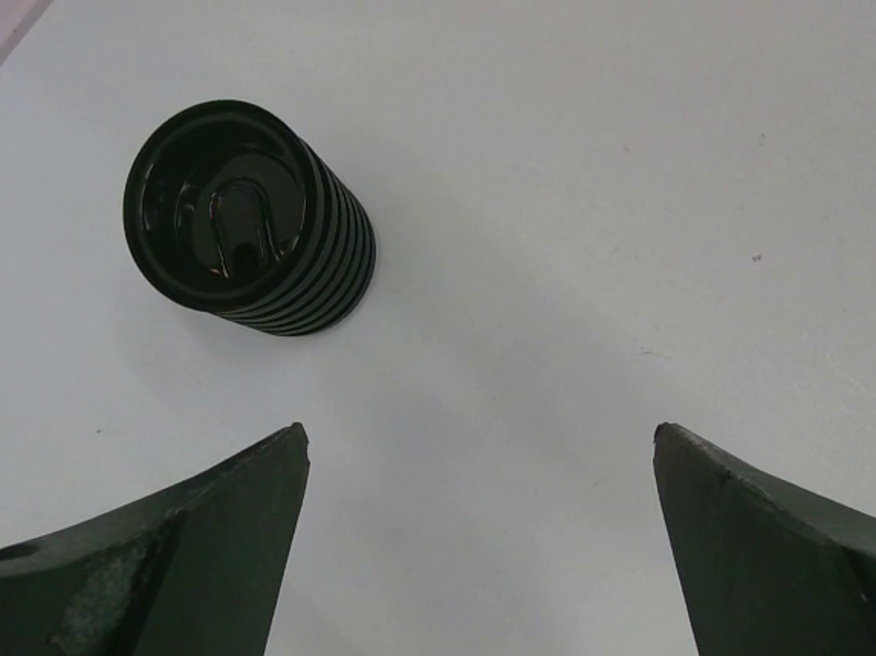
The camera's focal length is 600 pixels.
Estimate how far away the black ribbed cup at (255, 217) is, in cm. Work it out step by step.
True size ≈ 8.9 cm
Edge pixels: (173, 300), (317, 156)
Apparent size = √((317 - 173)² + (300 - 156)²) = 204 px
Depth = focal length · true size / apparent size = 600 · 8.9 / 204 = 26.2 cm
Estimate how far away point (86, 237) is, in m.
0.376
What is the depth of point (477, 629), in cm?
30.5
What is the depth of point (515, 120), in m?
0.324
